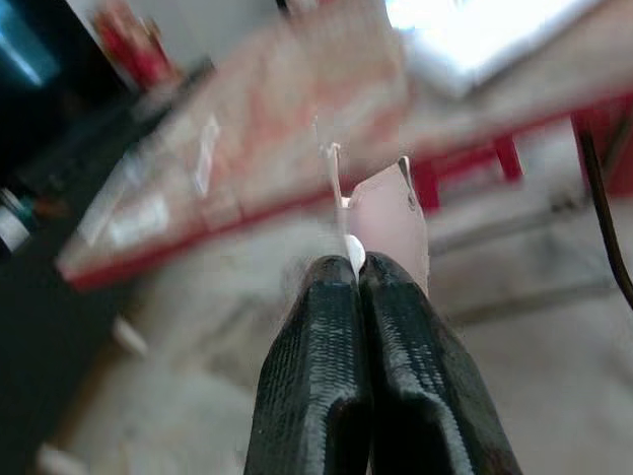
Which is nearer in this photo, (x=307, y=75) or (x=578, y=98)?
(x=578, y=98)

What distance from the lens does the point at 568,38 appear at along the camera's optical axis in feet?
1.008

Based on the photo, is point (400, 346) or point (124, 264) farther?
point (124, 264)

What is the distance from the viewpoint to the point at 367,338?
67 millimetres

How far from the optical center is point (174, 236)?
0.332m

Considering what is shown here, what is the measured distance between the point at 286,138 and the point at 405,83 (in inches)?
4.82

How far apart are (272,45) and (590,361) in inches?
35.70

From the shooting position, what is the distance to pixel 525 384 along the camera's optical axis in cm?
84.6

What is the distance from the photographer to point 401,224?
0.420 feet

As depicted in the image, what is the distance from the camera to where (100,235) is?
395mm

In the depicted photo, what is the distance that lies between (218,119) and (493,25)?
36.3 centimetres

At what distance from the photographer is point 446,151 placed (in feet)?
0.888

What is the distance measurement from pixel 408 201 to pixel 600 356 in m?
0.925

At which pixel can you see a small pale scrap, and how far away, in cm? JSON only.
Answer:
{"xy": [390, 211], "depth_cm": 12.9}

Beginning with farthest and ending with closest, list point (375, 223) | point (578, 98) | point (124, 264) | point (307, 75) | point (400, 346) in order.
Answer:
point (307, 75), point (124, 264), point (578, 98), point (375, 223), point (400, 346)

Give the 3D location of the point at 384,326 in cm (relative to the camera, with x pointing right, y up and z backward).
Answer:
(1.1, -1.4, -6.5)

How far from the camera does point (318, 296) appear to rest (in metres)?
0.069

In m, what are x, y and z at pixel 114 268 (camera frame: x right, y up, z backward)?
(-0.170, -0.026, -0.348)
